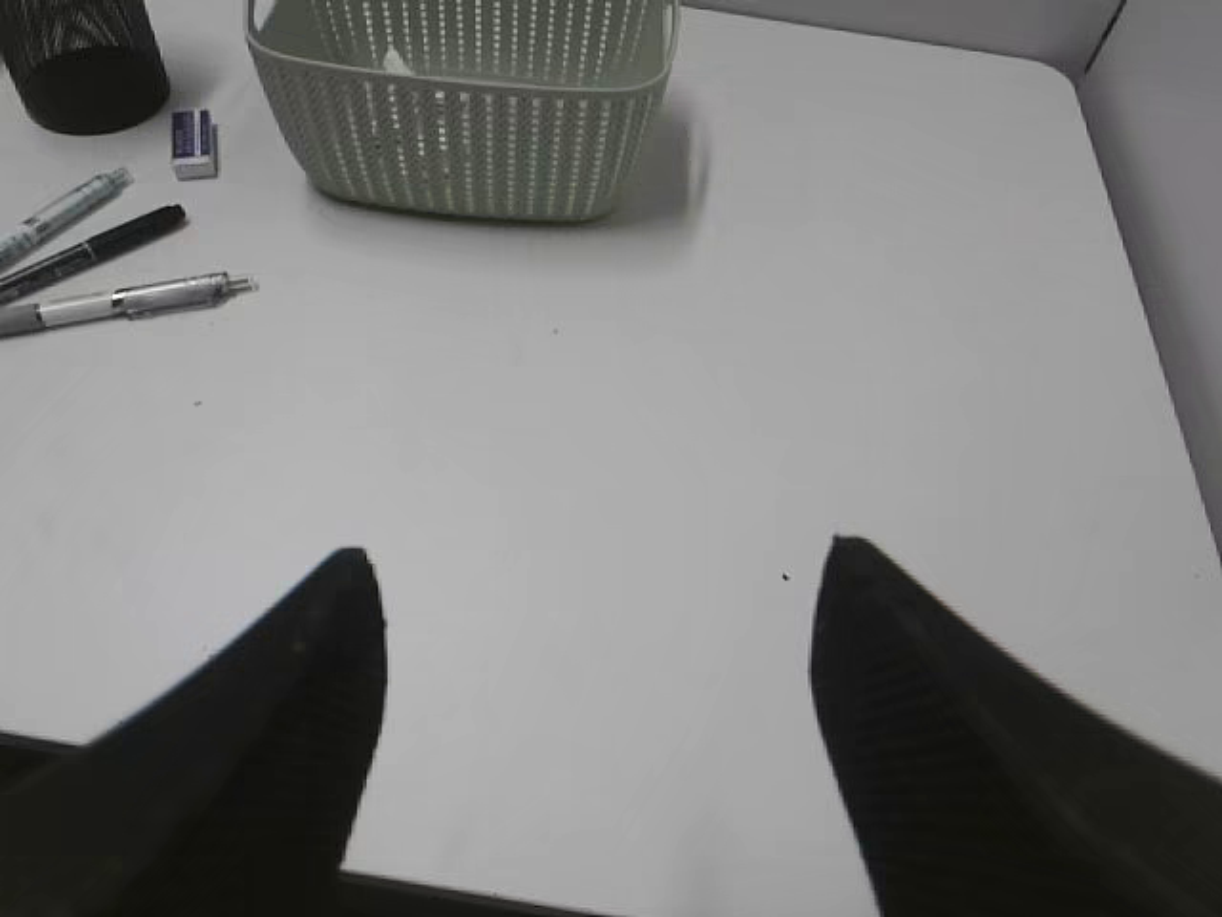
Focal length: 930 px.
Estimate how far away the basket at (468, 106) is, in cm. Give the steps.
True span ≈ 18.3 cm
Edge pixels: (272, 112), (659, 112)
Span in the image = 659 − 272 = 387 px
Depth = focal length × true span ÷ span in the image = 930 × 18.3 ÷ 387 = 44.0 cm
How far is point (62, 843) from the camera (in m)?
0.062
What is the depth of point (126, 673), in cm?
33.4
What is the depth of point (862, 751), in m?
0.104
